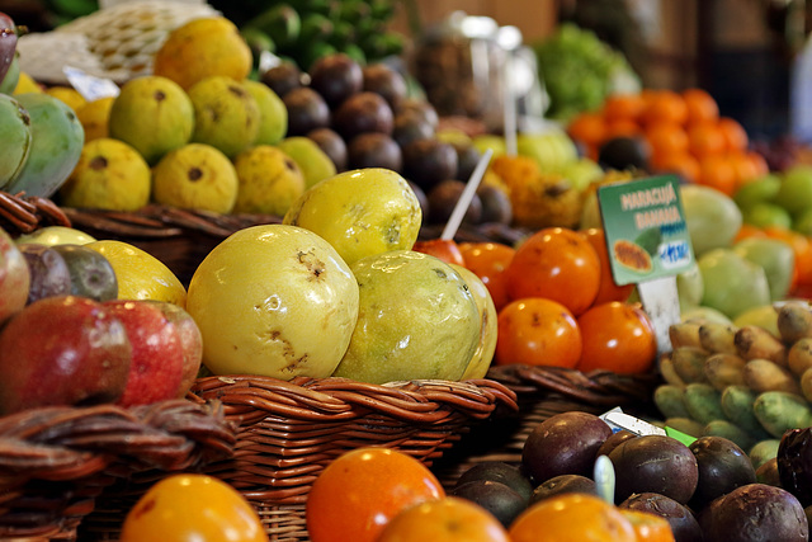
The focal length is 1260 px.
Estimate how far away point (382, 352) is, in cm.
79.8
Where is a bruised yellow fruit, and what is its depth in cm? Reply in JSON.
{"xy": [141, 273], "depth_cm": 78.0}
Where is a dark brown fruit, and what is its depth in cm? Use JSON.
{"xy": [655, 467], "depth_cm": 72.3}
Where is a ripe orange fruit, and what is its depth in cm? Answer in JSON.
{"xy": [556, 269], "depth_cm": 101.5}
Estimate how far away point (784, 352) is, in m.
0.909
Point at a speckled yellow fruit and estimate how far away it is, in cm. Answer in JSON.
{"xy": [273, 304], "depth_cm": 73.5}
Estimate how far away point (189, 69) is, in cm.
118.7
